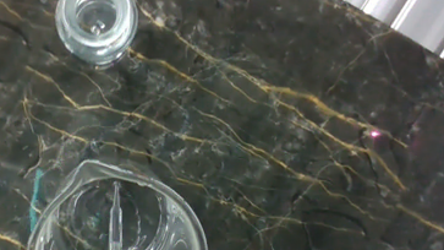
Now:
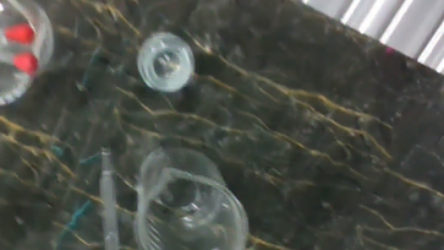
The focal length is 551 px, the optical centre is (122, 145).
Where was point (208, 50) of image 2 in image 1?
[160, 24]
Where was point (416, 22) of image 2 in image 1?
[436, 5]
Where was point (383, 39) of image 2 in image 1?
[395, 25]
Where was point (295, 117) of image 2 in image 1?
[277, 124]
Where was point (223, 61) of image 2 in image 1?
[180, 40]
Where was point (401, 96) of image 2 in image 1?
[419, 103]
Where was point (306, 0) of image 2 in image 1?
out of view
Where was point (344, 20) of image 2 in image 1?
out of view
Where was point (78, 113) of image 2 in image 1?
out of view
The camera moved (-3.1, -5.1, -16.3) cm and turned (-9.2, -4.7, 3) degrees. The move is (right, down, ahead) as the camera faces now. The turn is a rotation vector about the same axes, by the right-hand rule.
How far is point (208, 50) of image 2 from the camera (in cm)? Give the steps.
In image 1: (160, 24)
Lens distortion: small
With the camera's turn undone = (160, 24) rotated by (9.2, 4.7, -3) degrees = (200, -78)
Parallax in y = -78 - 50 = -128 px
Pixels from centre = -78 - 145 = -223 px
Depth = (focal length · move down - pixels from centre · move ahead) / parallax = (551 · (-5.1) - (-223) · (-16.3)) / (-128) = (-2810.1 - 3634.9) / (-128) = -6445 / (-128) = 50.4 cm
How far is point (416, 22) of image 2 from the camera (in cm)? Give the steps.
In image 1: (436, 5)
Lens distortion: small
With the camera's turn undone = (436, 5) rotated by (9.2, 4.7, -3) degrees = (510, -125)
Parallax in y = -125 - 22 = -147 px
Pixels from centre = -125 - 145 = -270 px
Depth = (focal length · move down - pixels from centre · move ahead) / parallax = (551 · (-5.1) - (-270) · (-16.3)) / (-147) = (-2810.1 - 4401) / (-147) = -7211.1 / (-147) = 49.1 cm
